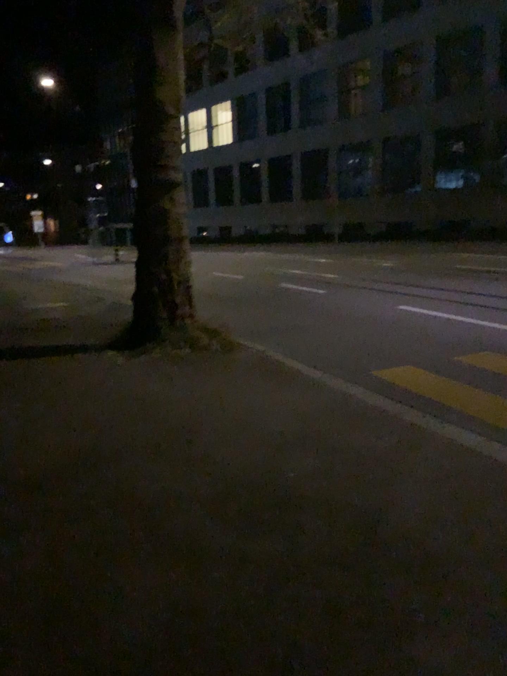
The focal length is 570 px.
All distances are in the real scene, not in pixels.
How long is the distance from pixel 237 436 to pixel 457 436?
1627mm

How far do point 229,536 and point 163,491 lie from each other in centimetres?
63

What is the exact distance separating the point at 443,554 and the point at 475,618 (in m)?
0.44

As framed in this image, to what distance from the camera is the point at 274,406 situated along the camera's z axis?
4840mm

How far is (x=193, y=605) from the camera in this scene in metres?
2.31

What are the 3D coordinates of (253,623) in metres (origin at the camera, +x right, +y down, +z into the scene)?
(0.00, 1.14, 2.20)

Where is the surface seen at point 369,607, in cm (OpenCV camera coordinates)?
(47, 112, 229)

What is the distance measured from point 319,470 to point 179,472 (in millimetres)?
890

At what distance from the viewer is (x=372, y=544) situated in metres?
2.75

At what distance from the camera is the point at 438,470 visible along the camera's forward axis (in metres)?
3.60

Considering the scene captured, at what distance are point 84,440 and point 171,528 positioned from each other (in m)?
1.46

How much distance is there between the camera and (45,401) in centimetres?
497

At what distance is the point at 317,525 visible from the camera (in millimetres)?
2932

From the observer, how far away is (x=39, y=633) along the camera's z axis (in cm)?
214

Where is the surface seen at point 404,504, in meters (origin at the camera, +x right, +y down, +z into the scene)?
(0.85, 0.97, 3.15)

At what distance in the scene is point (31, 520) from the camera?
2998 mm

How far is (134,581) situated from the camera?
96.9 inches
